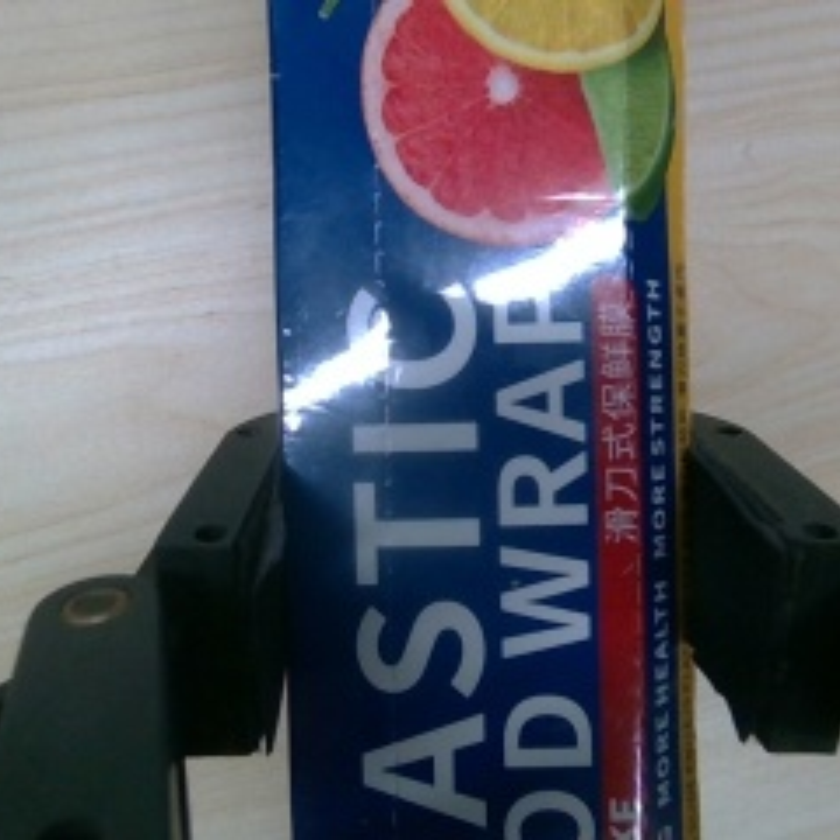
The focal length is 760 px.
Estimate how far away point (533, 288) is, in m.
0.084
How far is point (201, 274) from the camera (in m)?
0.171
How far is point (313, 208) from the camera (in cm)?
8.5
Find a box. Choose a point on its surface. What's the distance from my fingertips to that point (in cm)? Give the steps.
Where the fingertips would meet: at (474, 470), depth ≈ 11.4 cm
Box: at (477, 138), depth ≈ 8.4 cm
Ahead = object depth − fingertip depth = 8.4 − 11.4 = -3.0 cm
Right of the fingertips ≈ -0.2 cm
Down from the fingertips ≈ -3.9 cm
Total distance = √(ahead² + right² + down²) = √((-3.0)² + (-0.2)² + (-3.9)²) = 4.9 cm
